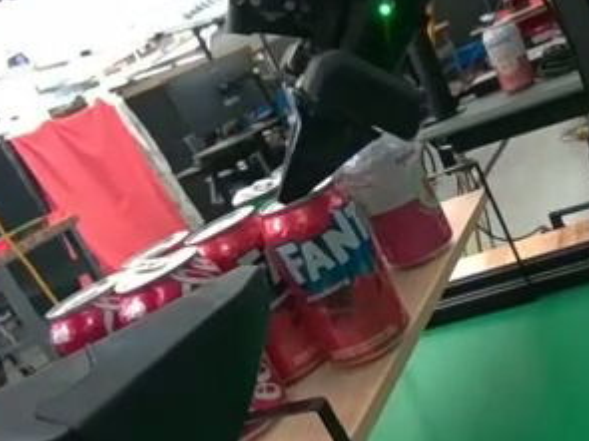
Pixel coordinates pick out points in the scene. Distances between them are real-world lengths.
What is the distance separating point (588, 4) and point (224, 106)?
373.8 cm

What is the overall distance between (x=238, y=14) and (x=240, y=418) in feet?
0.985

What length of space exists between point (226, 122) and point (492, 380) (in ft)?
12.264

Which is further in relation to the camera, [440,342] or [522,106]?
[522,106]

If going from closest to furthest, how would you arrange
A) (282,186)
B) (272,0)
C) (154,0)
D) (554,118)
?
(272,0) → (282,186) → (554,118) → (154,0)

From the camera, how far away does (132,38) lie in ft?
16.634

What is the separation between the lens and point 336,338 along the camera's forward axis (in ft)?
1.430

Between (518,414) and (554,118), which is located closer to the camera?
(518,414)

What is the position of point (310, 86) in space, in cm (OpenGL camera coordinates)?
(0.9, 6.6, -31.8)

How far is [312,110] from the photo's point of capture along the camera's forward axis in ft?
1.253

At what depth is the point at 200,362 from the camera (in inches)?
3.42

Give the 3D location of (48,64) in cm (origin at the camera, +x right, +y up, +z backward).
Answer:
(-172.9, 113.3, -502.5)

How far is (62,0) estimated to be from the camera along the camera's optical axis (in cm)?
497.2

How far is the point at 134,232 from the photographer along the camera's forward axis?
202.34 inches

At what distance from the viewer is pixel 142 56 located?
5117 millimetres

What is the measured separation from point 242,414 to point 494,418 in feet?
1.698

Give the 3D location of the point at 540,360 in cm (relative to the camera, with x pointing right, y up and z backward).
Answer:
(23.6, -13.6, -59.9)

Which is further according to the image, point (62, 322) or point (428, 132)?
point (428, 132)

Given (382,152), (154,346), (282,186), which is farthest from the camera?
(382,152)

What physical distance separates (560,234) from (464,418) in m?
0.325

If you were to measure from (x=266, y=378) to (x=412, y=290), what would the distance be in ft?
0.489

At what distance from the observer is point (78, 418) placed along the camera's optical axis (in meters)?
0.066

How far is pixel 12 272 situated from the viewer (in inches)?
164.77
